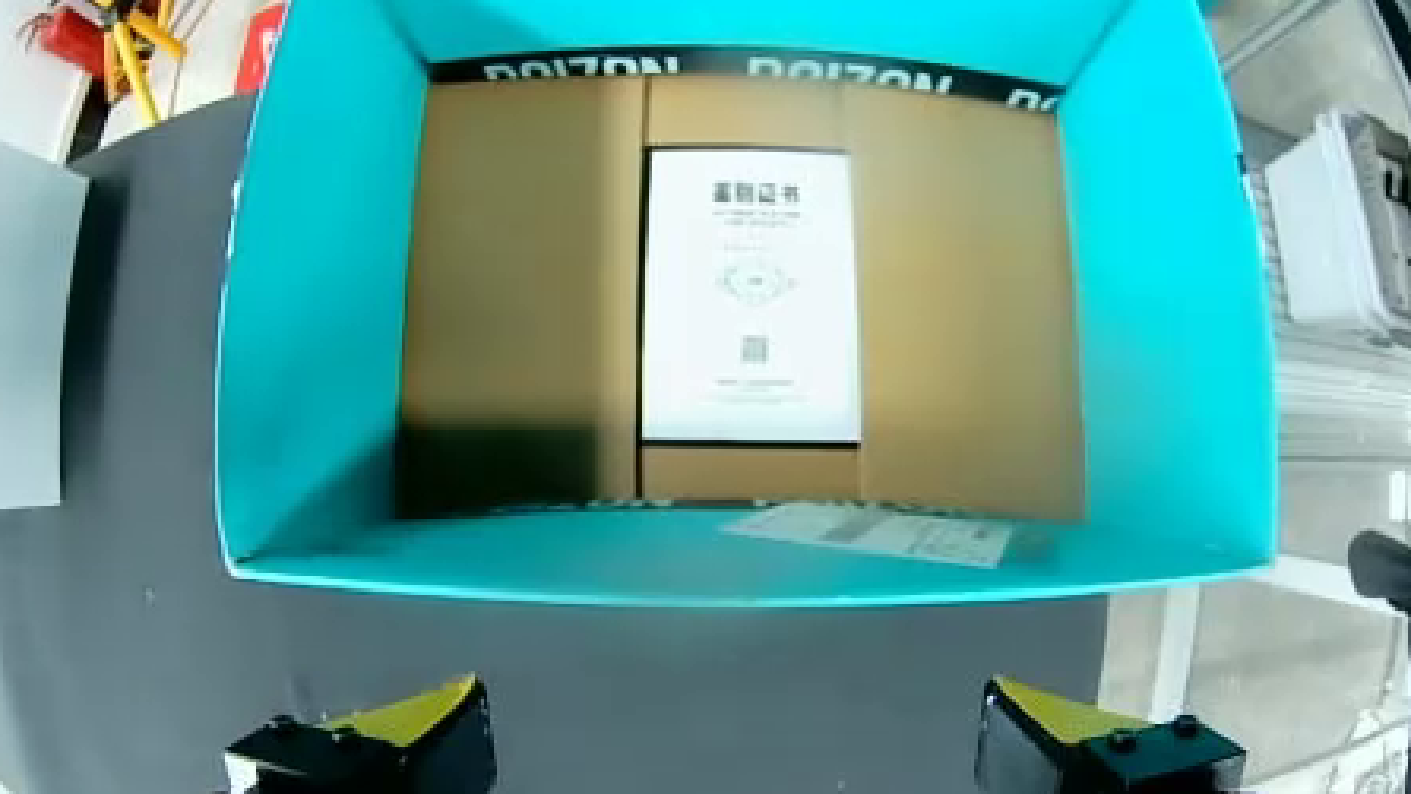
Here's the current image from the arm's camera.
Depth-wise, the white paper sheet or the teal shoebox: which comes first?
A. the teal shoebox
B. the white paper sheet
A
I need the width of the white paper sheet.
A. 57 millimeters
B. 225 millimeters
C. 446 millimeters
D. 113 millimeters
D
